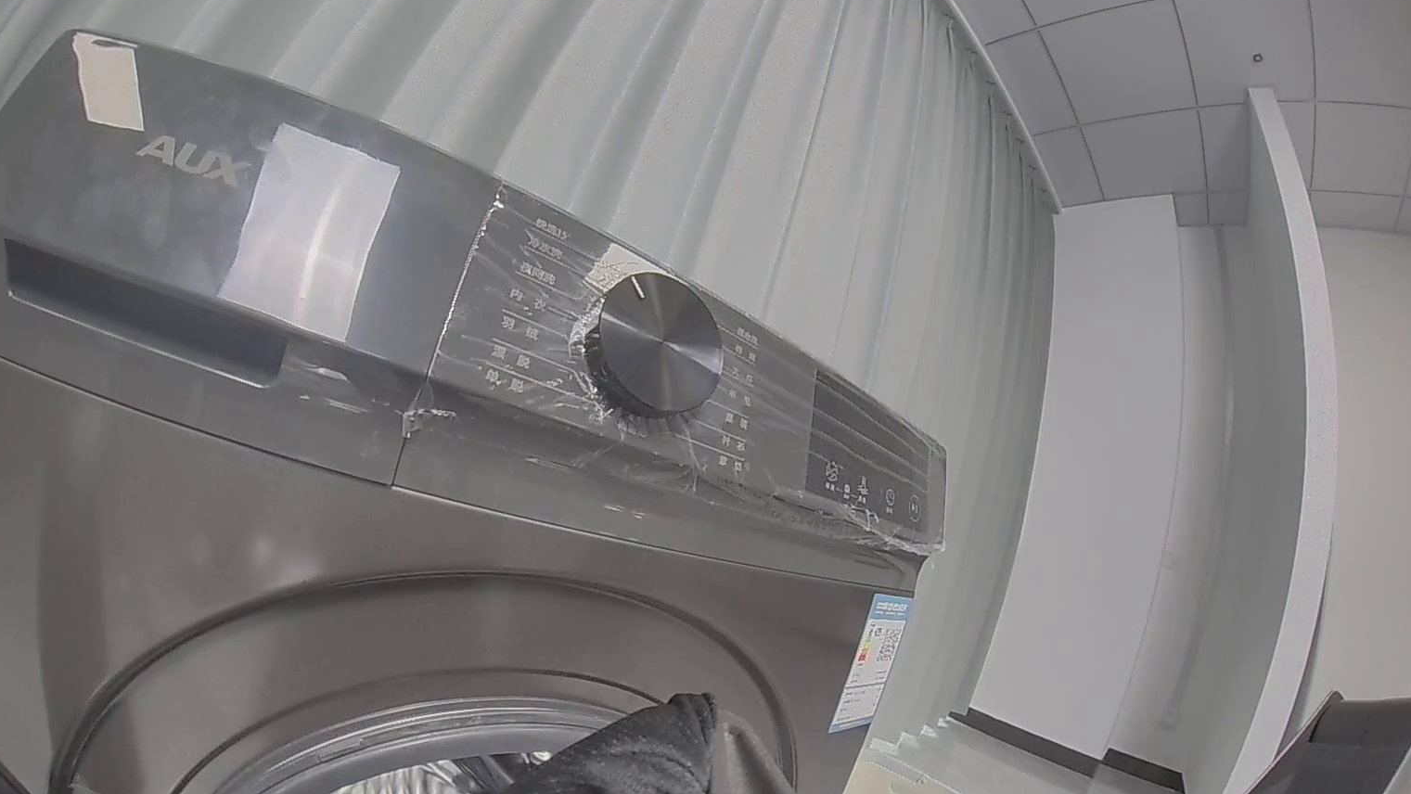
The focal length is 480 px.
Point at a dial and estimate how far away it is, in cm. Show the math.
Position in the image: (652, 344)
Edge pixels: (636, 275), (671, 415)
Apparent size = sqrt((671 - 636)^2 + (415 - 275)^2) = 144 px
True size: about 5.9 cm
Distance from the camera = focal length * true size / apparent size = 480 * 5.9 / 144 = 19.7 cm
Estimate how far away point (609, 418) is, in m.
0.188
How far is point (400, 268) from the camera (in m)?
0.142
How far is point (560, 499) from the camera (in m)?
0.188
